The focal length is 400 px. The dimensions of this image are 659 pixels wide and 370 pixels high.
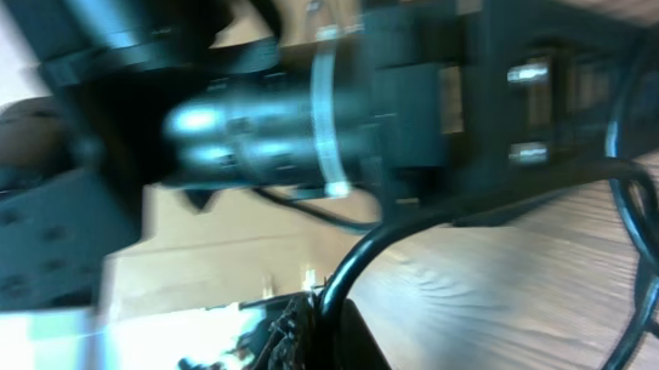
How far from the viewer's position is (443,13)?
0.326ft

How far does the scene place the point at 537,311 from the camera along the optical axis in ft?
1.184

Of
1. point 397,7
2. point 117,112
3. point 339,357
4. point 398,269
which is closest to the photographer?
point 339,357

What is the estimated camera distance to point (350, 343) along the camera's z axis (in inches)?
2.71

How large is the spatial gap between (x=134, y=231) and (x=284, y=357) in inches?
4.05

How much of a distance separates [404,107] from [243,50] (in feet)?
0.238

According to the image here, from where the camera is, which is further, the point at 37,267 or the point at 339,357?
the point at 37,267

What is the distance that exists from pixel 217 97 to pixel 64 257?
7.9cm

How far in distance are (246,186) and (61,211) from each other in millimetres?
64

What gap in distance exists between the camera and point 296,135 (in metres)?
0.137

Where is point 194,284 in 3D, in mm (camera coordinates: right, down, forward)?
(-314, 232, 928)

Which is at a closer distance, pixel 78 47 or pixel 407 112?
pixel 407 112

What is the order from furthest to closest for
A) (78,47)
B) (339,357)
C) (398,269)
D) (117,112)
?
1. (398,269)
2. (117,112)
3. (78,47)
4. (339,357)

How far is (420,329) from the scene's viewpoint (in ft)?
1.795

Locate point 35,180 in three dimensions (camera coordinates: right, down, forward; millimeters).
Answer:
(-97, -2, 130)

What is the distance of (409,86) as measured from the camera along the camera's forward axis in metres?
0.099

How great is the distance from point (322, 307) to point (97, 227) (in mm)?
98

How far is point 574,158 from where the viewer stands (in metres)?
0.110

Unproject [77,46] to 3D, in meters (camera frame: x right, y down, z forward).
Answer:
(-0.081, -0.044, 0.125)

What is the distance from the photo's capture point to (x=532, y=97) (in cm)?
10.3

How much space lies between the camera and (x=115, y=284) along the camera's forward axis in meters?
0.873

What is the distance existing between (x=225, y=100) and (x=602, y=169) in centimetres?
12.2

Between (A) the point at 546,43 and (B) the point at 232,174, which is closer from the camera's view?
(A) the point at 546,43
